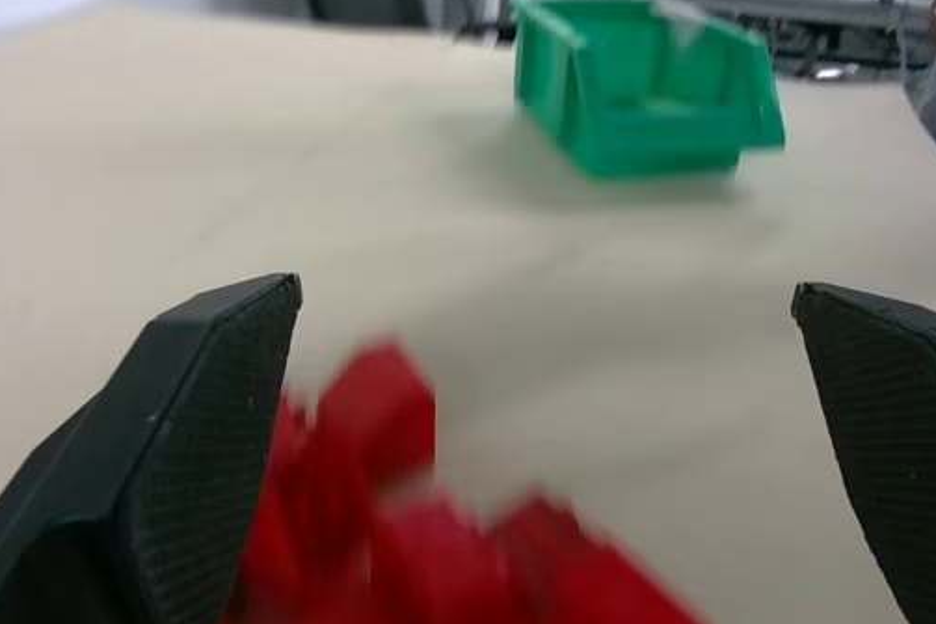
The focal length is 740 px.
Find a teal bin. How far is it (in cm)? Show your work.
Location: (642, 92)
Edges: (516, 88), (773, 83)
Span in pixels = √((773 - 516)² + (88 - 83)²) = 257 px
Actual span ≈ 18.6 cm
Depth = focal length × actual span / span in pixels = 740 × 18.6 / 257 = 53.6 cm
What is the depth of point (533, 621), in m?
0.157
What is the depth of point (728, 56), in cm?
49.5
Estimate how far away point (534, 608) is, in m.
0.159
